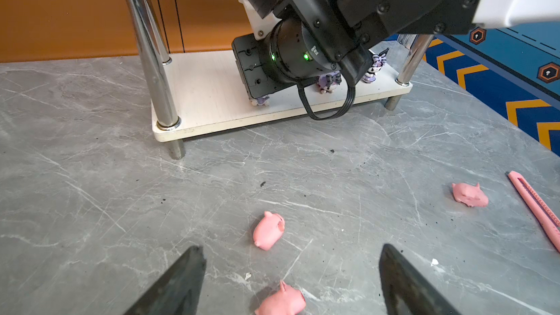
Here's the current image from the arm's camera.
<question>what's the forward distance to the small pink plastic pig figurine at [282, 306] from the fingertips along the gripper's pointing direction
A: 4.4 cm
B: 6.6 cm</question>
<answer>B: 6.6 cm</answer>
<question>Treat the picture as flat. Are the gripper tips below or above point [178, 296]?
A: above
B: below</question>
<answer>A: above</answer>
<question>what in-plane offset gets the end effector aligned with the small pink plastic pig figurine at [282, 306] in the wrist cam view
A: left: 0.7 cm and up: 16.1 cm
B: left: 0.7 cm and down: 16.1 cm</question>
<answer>B: left: 0.7 cm and down: 16.1 cm</answer>
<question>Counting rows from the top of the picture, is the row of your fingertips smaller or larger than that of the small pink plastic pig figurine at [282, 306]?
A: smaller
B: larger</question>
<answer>A: smaller</answer>
